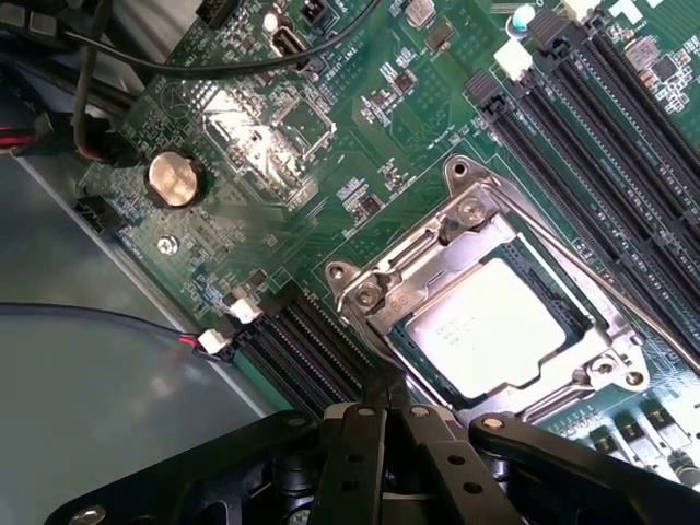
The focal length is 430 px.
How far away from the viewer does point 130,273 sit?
0.578 ft

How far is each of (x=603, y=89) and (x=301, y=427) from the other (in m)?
0.126

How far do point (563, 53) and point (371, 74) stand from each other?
5.7cm

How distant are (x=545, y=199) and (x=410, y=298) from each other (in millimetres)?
55

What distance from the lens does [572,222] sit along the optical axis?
0.451 ft

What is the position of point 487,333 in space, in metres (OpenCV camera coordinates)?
(0.048, 0.023, 0.149)

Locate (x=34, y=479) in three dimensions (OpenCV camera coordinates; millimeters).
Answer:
(-80, 54, 108)

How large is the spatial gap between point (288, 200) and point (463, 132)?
6.5cm

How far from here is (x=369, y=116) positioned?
14.4 cm

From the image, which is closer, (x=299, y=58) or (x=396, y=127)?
(x=299, y=58)

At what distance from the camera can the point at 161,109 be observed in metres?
0.159

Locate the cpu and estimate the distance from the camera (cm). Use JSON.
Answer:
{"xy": [481, 328], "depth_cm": 14.9}

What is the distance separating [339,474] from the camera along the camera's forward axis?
8.1 cm

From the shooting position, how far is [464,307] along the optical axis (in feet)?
0.486

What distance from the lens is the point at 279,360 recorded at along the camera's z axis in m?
0.176

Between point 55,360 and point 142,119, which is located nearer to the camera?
point 55,360

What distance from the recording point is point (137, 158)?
0.164 meters

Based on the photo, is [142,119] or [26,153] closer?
[26,153]
